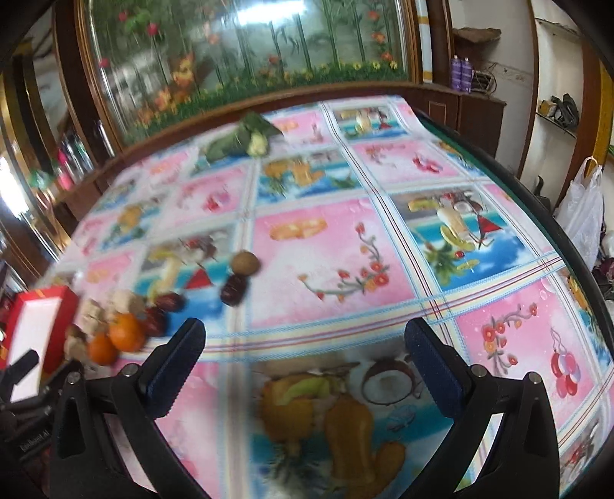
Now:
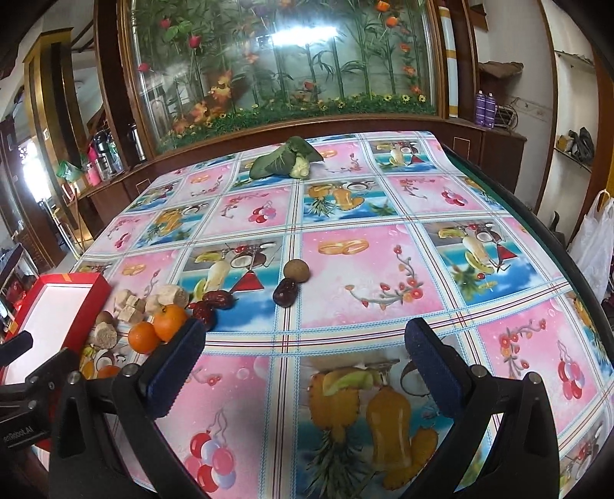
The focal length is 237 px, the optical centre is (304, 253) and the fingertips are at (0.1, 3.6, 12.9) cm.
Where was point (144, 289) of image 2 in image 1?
[106, 297]
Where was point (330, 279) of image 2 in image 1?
[282, 269]
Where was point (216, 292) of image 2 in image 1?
[166, 294]
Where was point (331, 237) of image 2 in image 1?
[285, 220]
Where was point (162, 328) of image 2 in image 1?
[118, 338]
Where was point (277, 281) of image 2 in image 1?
[225, 277]
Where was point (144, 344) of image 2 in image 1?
[105, 356]
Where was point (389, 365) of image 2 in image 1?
[348, 369]
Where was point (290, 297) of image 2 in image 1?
[236, 294]
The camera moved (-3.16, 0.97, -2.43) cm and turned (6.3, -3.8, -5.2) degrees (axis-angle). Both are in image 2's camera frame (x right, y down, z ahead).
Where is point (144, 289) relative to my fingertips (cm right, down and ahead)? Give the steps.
In image 1: (106, 297)
Lens distortion: too large to triangulate
Estimated depth: about 24.3 cm
Right of the camera: about -19.9 cm
Down from the camera: about 4.5 cm
From the fingertips = (right, down, depth) - fingertips = (-19.9, 4.5, 24.3) - (0.1, 3.6, 12.9) = (-20.0, 0.9, 11.4) cm
Is that point where the fingertips would close? no
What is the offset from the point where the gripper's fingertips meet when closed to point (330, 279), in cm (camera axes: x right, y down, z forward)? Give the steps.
In image 1: (282, 269)
Lens distortion: small
Without the rotation = (282, 269) rotated by (-6.3, 3.8, 5.2) degrees = (295, 294)
Parallax in x = 295 - 330 = -35 px
Pixels from centre = 295 - 304 = -9 px
Depth = (focal length * move right - pixels from centre * move ahead) / parallax = (237 * (-3.16) - (-9) * (-2.43)) / (-35) = (-748.92 - 21.87) / (-35) = -770.79 / (-35) = 22.0 cm
Right of the camera = (x - centre x) * depth / focal length = (330 - 304) * 22.0 / 237 = 2.4 cm
Down from the camera = (y - centre y) * depth / focal length = (279 - 253) * 22.0 / 237 = 2.4 cm
From the fingertips = (right, down, depth) - fingertips = (2.4, 2.4, 22.0) - (0.1, 3.6, 12.9) = (2.3, -1.2, 9.1) cm
Is that point where the fingertips would close? no
